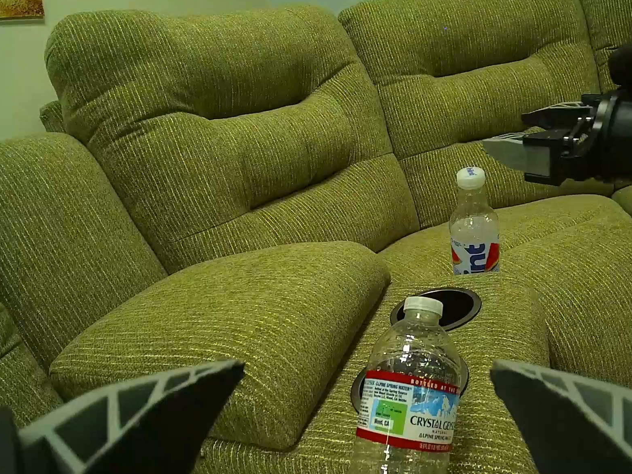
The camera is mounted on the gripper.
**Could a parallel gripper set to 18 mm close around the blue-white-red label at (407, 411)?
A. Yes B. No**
B

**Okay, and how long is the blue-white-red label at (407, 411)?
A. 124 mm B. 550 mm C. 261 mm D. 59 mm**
D

